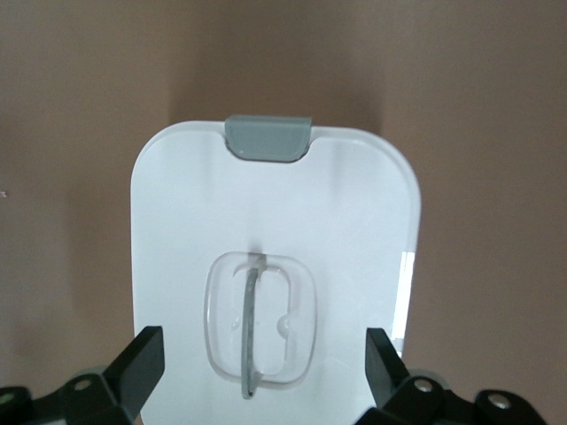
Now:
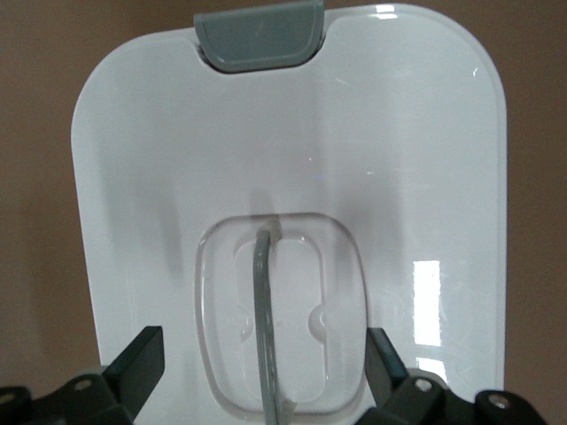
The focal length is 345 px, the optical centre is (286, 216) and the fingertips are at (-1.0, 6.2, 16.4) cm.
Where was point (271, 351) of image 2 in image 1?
[250, 341]
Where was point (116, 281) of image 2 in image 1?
[151, 284]
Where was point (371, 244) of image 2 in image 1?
[323, 282]
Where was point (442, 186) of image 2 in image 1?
[371, 253]
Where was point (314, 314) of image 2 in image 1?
[282, 320]
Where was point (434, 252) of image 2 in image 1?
[362, 293]
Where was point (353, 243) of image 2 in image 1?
[312, 279]
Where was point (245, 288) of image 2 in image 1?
[238, 298]
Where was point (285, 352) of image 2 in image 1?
[260, 342]
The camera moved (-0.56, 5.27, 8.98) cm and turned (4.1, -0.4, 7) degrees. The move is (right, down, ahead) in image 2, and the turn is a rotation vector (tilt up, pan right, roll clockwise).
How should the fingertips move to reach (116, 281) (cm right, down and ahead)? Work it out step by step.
Match in image 1: (151, 284)
Lens distortion: small
Corrected for the turn = (151, 284) rotated by (-4.1, 0.4, -7) degrees = (162, 326)
Parallax in x = 162 - 116 = 46 px
Pixels from centre = 162 - 286 = -124 px
Depth = (focal length · move right - pixels from centre · move ahead) / parallax = (345 · (-0.56) - (-124) · 8.98) / 46 = (-193.2 - (-1113.52)) / 46 = 920.32 / 46 = 20.0 cm
Right of the camera = (x - centre x) · depth / focal length = (116 - 286) · 20.0 / 345 = -9.9 cm
Down from the camera = (y - centre y) · depth / focal length = (281 - 216) · 20.0 / 345 = 3.8 cm
From the fingertips = (right, down, depth) - fingertips = (-9.9, 3.8, 20.0) - (-1.0, 6.2, 16.4) = (-8.9, -2.4, 3.6) cm
Between the fingers? no
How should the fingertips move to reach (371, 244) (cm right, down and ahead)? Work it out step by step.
Match in image 1: (323, 282)
Lens distortion: small
Corrected for the turn = (323, 282) rotated by (-4.1, 0.4, -7) degrees = (335, 303)
Parallax in y = 303 - 244 = 59 px
Pixels from centre = 303 - 216 = 87 px
Depth = (focal length · move down - pixels from centre · move ahead) / parallax = (345 · 5.27 - 87 · 8.98) / 59 = (1818.15 - 781.26) / 59 = 1036.89 / 59 = 17.6 cm
Right of the camera = (x - centre x) · depth / focal length = (371 - 286) · 17.6 / 345 = 4.3 cm
Down from the camera = (y - centre y) · depth / focal length = (244 - 216) · 17.6 / 345 = 1.4 cm
From the fingertips = (right, down, depth) - fingertips = (4.3, 1.4, 17.6) - (-1.0, 6.2, 16.4) = (5.3, -4.8, 1.2) cm
Between the fingers? no
